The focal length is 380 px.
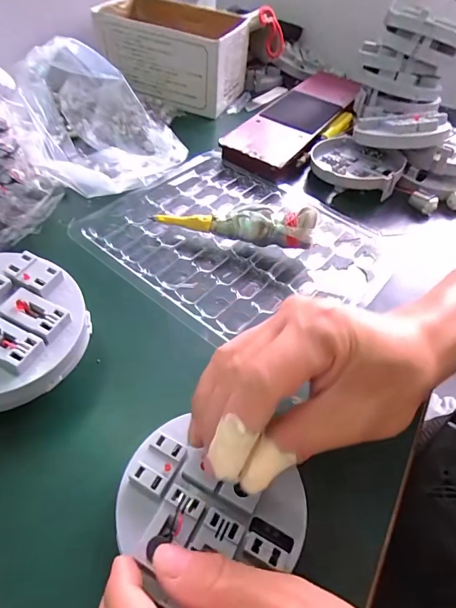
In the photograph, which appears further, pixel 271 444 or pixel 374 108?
pixel 374 108

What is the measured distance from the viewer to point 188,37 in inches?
18.43

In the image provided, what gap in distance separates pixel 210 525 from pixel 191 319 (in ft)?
0.472

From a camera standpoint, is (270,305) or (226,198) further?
(226,198)

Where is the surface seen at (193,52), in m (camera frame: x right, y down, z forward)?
(-0.044, -0.322, 0.490)

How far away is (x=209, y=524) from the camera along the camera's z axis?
0.201 m

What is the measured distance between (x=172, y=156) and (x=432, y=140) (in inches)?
11.40

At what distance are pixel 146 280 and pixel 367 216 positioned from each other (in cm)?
26.9

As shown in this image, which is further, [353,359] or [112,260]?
[112,260]

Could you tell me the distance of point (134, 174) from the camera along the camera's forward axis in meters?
0.410

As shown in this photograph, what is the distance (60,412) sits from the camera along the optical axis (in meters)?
0.259

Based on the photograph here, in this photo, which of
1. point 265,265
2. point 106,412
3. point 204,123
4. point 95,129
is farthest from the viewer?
point 204,123

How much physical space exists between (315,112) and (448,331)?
0.412 m

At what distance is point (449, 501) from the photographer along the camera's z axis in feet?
0.844

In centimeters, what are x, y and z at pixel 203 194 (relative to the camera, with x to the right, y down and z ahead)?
(-2.6, -11.9, 41.8)

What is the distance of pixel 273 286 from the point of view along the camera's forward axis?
332 mm

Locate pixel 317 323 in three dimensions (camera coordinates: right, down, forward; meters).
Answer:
(0.042, 0.009, 0.181)

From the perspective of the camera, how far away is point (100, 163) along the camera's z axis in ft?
1.388

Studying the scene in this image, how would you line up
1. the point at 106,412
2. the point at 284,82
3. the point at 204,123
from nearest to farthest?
the point at 106,412 < the point at 204,123 < the point at 284,82

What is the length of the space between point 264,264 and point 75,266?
16.9cm

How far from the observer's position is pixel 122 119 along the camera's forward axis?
1.564 ft

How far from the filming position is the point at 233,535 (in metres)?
0.198

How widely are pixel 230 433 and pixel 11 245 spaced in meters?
0.274
